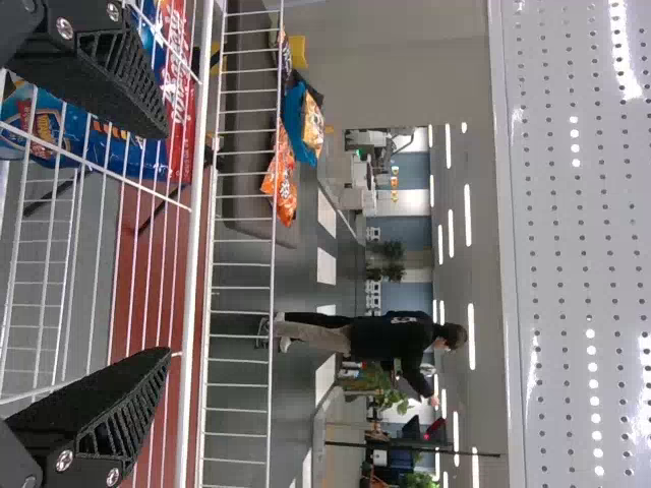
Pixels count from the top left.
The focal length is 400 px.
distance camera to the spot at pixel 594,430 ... 37 cm.
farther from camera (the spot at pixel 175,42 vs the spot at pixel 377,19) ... The spot at pixel 377,19.
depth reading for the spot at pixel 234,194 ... 106 cm.
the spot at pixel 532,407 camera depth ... 38 cm.
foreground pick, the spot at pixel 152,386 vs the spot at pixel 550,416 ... The spot at pixel 152,386.
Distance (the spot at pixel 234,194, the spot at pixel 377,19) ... 106 cm.
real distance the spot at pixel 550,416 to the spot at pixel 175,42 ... 55 cm.
